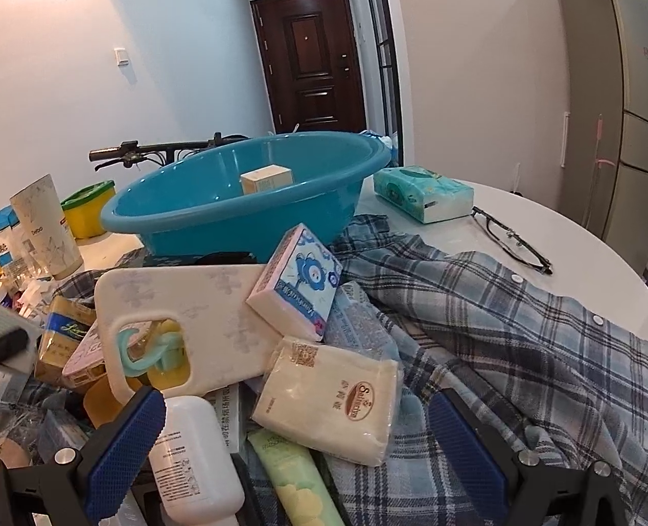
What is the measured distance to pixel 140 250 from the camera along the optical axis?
1.304 ft

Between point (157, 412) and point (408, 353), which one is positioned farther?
point (408, 353)

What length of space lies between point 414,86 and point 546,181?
90.3 centimetres

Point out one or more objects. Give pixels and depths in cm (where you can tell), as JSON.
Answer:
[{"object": "cluttered white desk", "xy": [525, 223], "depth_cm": 36.5}, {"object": "dark wooden entrance door", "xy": [314, 60], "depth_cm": 327.3}, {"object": "tall fridge", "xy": [627, 85]}]

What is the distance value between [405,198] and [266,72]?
382.8 cm

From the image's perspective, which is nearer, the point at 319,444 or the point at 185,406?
the point at 185,406

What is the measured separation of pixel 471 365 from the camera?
0.622 feet

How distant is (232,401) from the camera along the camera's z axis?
6.52 inches

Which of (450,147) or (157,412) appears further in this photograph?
(450,147)

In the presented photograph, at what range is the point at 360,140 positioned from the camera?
0.384 meters

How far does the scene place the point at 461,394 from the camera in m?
0.164

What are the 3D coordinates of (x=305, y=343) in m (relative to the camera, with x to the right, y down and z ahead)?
(-0.010, 0.045, 0.173)

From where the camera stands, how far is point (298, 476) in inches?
5.15

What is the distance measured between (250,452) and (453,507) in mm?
118

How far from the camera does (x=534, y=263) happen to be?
0.286 meters

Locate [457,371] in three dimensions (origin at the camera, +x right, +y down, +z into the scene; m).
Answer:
(0.089, 0.068, 0.185)

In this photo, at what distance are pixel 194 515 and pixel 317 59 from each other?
410.7 cm

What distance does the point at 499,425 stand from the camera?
14.0 cm
